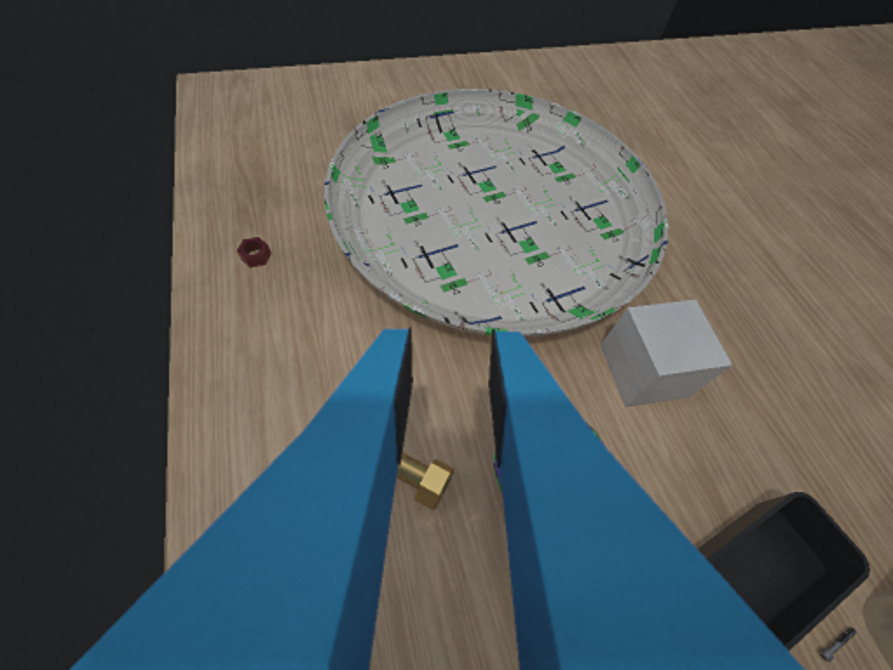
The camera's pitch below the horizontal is 59 deg.
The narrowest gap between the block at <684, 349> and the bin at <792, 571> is 6.0 cm.
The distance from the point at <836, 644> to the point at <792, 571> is 2.9 cm.
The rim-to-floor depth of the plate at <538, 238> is 2.1 cm.
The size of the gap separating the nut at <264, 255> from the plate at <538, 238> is 4.1 cm.
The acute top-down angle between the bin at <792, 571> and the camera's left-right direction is 29 deg.
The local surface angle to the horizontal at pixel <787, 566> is 0 deg.
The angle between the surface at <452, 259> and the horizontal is 0 deg.
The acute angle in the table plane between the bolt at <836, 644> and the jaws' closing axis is 29 deg.
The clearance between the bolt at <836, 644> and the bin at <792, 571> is 1.6 cm.
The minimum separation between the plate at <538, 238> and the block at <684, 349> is 0.6 cm.
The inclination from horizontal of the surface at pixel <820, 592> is 89 deg.
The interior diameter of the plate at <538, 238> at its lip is 21.6 cm.
